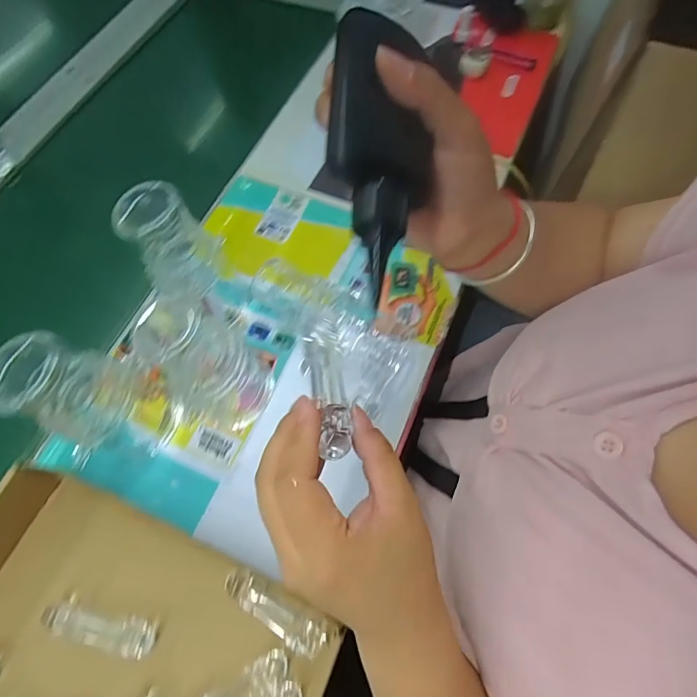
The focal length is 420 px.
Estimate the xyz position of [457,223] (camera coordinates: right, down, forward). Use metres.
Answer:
(0.064, -0.074, 0.241)

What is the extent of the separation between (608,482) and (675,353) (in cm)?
7.5

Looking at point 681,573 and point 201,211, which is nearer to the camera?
point 681,573

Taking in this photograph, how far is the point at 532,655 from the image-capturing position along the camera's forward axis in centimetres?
21.7

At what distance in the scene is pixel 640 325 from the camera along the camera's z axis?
9.30 inches

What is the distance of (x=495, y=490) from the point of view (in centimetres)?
26.9

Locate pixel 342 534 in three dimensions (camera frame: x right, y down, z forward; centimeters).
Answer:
(-0.2, 8.2, 19.1)

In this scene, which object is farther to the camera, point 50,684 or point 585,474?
point 50,684

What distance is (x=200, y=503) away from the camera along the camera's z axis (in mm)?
403

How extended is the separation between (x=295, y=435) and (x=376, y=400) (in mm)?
223

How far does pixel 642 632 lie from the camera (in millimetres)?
177

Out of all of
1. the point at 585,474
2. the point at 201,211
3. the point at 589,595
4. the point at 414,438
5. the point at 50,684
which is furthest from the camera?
the point at 201,211

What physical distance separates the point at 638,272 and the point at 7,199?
868 mm

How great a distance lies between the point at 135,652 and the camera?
36.0 cm

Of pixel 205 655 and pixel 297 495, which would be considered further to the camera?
pixel 205 655

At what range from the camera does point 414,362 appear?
0.45m

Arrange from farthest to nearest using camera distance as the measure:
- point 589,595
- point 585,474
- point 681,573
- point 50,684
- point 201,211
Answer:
point 201,211 → point 50,684 → point 585,474 → point 589,595 → point 681,573

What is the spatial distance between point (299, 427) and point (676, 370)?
19.1 centimetres

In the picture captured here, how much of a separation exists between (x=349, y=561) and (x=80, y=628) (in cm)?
30.9

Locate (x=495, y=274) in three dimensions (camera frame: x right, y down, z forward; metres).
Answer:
(0.105, -0.054, 0.295)

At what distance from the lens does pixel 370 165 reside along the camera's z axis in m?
0.18

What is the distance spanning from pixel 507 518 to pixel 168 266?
0.33 m

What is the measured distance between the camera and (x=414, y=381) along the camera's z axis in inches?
17.66
